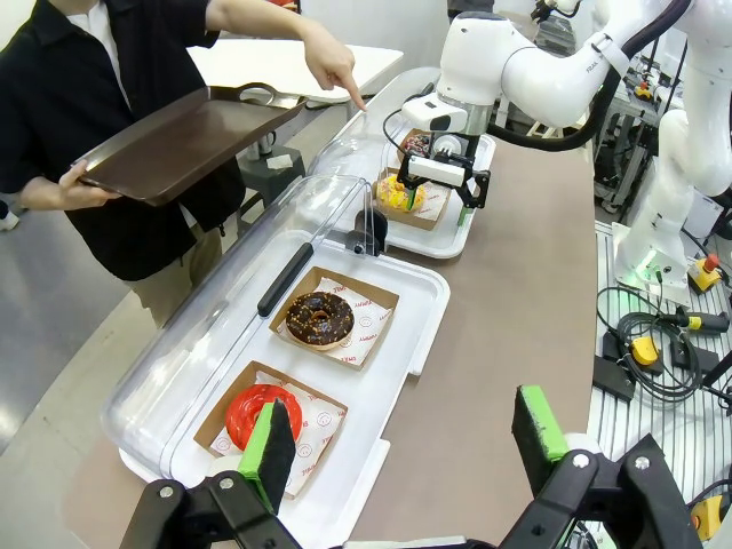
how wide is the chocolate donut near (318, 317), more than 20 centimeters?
Nope
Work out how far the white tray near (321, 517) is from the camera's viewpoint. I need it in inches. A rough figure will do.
16 inches
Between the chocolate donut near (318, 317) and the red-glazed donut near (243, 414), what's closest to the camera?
The red-glazed donut
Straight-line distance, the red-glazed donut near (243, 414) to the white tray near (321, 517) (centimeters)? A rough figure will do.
15 centimeters
